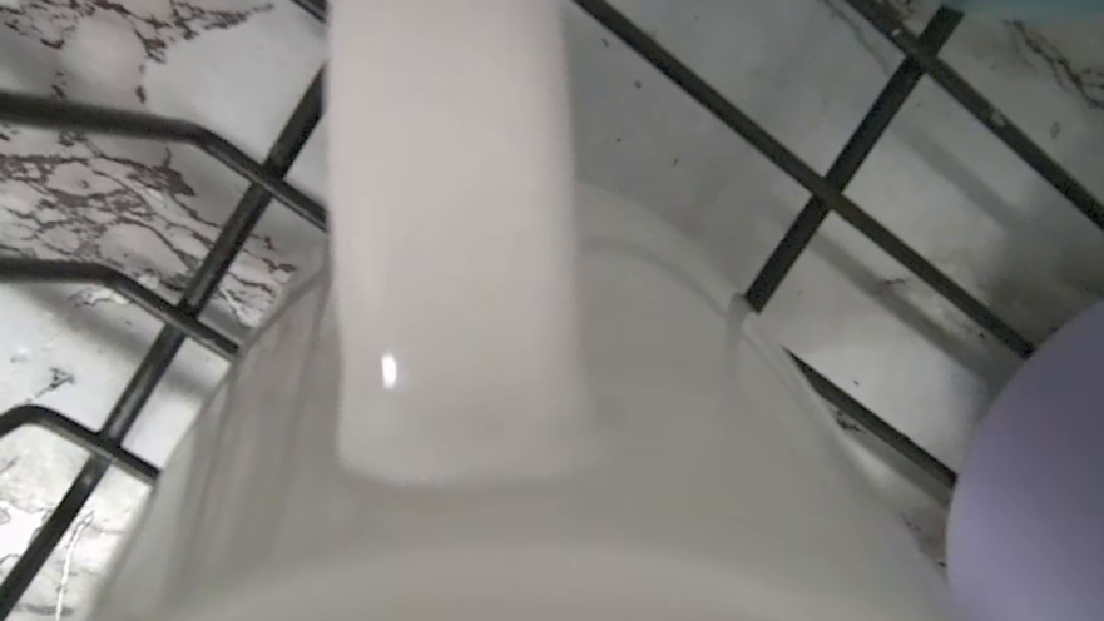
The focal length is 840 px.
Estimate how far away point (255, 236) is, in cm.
15.6
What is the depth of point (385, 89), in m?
0.060
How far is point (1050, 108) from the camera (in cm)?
16.9
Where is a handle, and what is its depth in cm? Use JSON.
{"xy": [450, 89], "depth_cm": 6.0}
